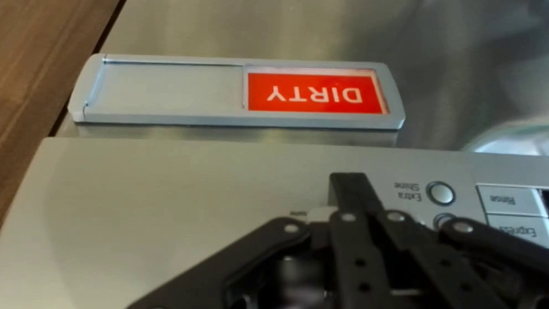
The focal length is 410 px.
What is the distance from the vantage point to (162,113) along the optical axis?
8.24 inches

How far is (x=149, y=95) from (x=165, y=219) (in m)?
0.08

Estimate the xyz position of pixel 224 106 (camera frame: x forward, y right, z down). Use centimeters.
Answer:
(21.9, -2.7, -2.6)

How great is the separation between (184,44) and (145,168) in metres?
0.11

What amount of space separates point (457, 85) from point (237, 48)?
0.14 metres

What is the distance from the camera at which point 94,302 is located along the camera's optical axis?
150 millimetres

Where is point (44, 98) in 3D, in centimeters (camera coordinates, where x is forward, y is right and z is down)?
(24.3, -13.8, -3.3)

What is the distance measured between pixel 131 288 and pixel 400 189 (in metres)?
0.12

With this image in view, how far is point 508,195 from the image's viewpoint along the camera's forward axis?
0.608 feet

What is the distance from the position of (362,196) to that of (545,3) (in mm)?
334

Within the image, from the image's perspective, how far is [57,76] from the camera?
0.26m

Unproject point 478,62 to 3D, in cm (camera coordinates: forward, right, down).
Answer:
(28.5, 14.2, -6.4)

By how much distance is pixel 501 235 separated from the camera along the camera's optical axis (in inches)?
4.61

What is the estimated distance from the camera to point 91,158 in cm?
18.9

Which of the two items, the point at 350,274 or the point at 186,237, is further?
the point at 186,237

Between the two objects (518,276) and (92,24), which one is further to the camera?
(92,24)

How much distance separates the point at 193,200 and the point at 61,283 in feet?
0.19

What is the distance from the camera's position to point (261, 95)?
0.748ft

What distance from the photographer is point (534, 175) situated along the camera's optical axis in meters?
0.19

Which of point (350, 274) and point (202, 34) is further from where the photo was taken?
point (202, 34)

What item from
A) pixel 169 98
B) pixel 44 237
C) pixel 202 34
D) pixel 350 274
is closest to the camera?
pixel 350 274

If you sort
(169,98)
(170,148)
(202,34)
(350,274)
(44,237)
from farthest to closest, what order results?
(202,34) → (169,98) → (170,148) → (44,237) → (350,274)

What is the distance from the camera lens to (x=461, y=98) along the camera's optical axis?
0.830ft
